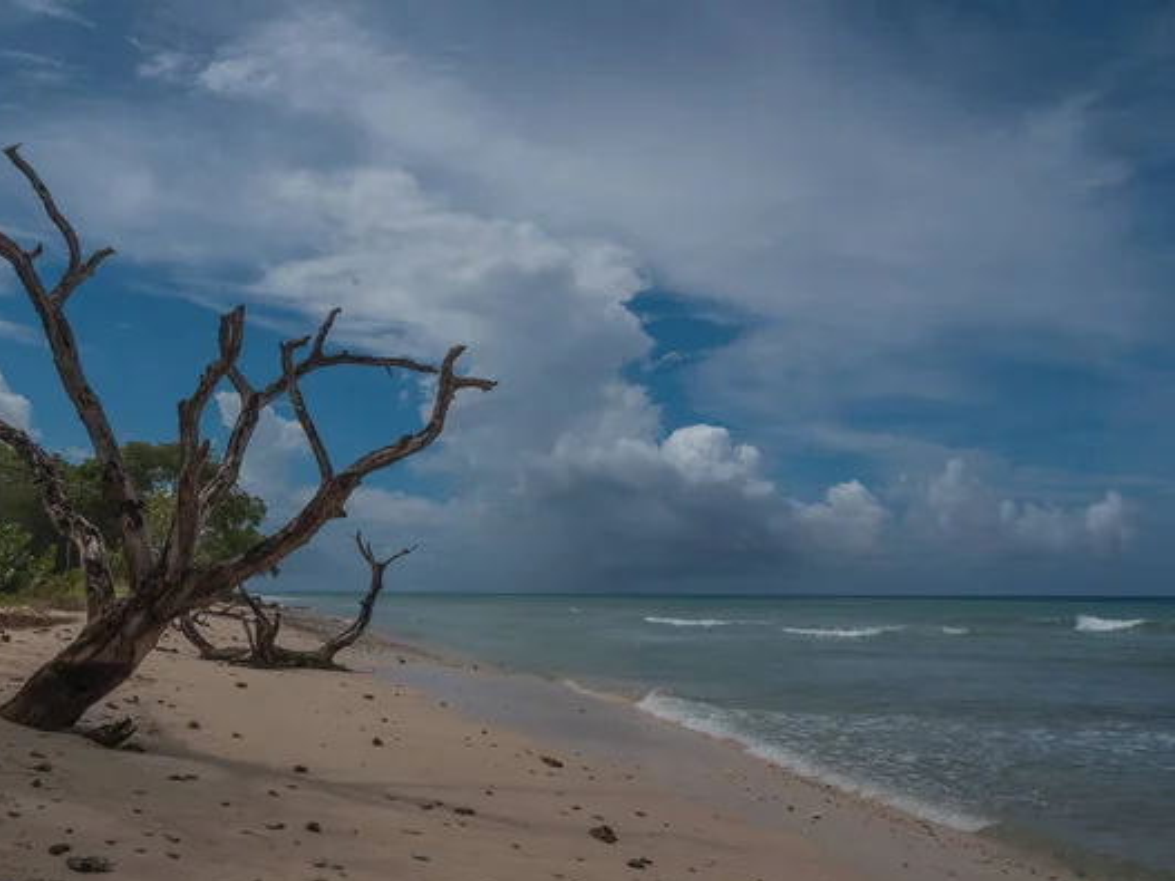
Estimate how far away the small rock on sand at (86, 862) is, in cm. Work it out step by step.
Edges: (66, 864), (113, 864)
Real span ≈ 22.5 cm
Span in the image = 113 − 66 = 47 px
Focal length ≈ 980 px
Depth = focal length × real span / span in the image = 980 × 22.5 / 47 = 469.1 cm
